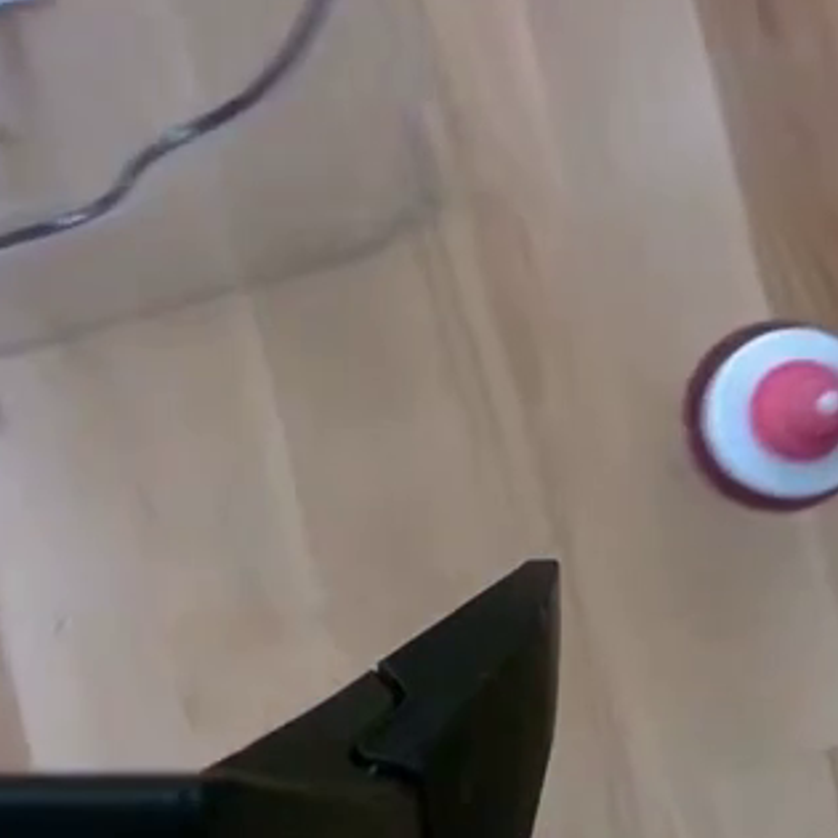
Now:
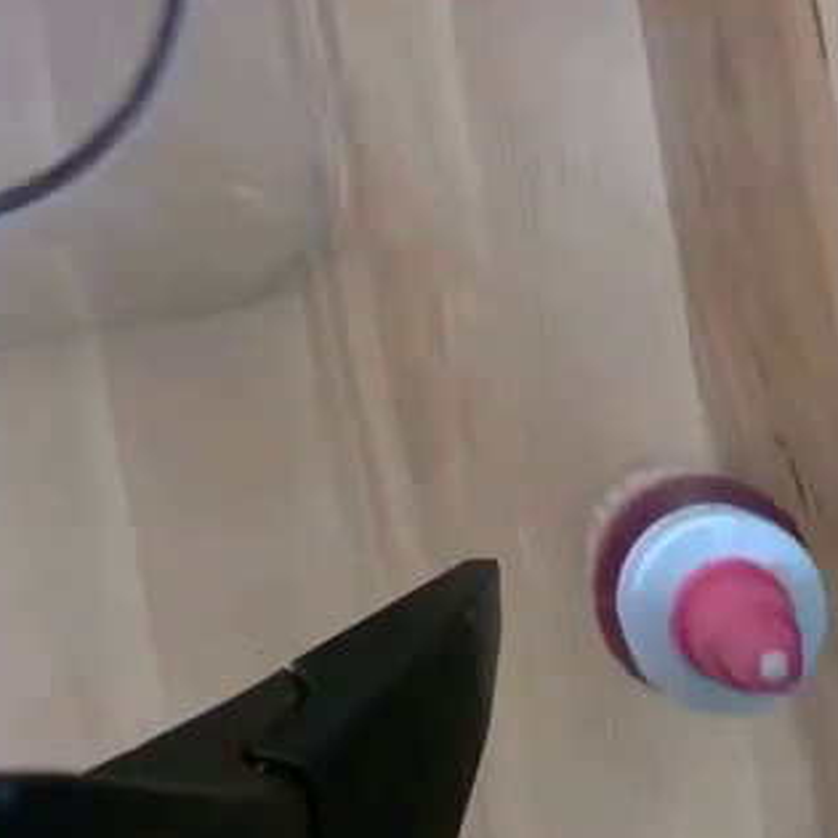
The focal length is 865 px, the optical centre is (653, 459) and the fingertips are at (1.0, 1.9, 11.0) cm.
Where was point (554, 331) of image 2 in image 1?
[632, 251]
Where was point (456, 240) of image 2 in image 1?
[539, 178]
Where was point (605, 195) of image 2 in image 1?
[666, 127]
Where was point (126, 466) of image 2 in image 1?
[279, 402]
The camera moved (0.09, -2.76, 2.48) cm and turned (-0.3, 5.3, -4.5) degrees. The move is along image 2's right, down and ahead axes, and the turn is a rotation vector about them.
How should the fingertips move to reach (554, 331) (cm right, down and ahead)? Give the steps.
In image 1: (632, 251)
Lens distortion: small
Without the rotation = (632, 251) rotated by (0.3, -5.3, 4.5) degrees = (568, 241)
Disparity in y = 241 - 331 = -90 px
Pixels from centre = 241 - 459 = -218 px
Depth = (focal length * move down - pixels from centre * move ahead) / disparity = (865 * (-2.76) - (-218) * 2.48) / (-90) = (-2387.4 - (-540.64)) / (-90) = -1846.76 / (-90) = 20.5 cm
Right of the camera = (x - centre x) * depth / focal length = (554 - 653) * 20.5 / 865 = -2.3 cm
Down from the camera = (y - centre y) * depth / focal length = (331 - 459) * 20.5 / 865 = -3.0 cm
From the fingertips = (right, down, depth) - fingertips = (-2.3, -3.0, 20.5) - (1.0, 1.9, 11.0) = (-3.3, -4.9, 9.5) cm
Between the fingers? no
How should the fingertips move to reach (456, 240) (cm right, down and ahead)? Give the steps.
In image 1: (539, 178)
Lens distortion: small
Without the rotation = (539, 178) rotated by (0.3, -5.3, 4.5) degrees = (479, 157)
Disparity in y = 157 - 240 = -83 px
Pixels from centre = 157 - 459 = -302 px
Depth = (focal length * move down - pixels from centre * move ahead) / disparity = (865 * (-2.76) - (-302) * 2.48) / (-83) = (-2387.4 - (-748.96)) / (-83) = -1638.44 / (-83) = 19.7 cm
Right of the camera = (x - centre x) * depth / focal length = (456 - 653) * 19.7 / 865 = -4.5 cm
Down from the camera = (y - centre y) * depth / focal length = (240 - 459) * 19.7 / 865 = -5.0 cm
From the fingertips = (right, down, depth) - fingertips = (-4.5, -5.0, 19.7) - (1.0, 1.9, 11.0) = (-5.5, -6.9, 8.7) cm
Between the fingers? no
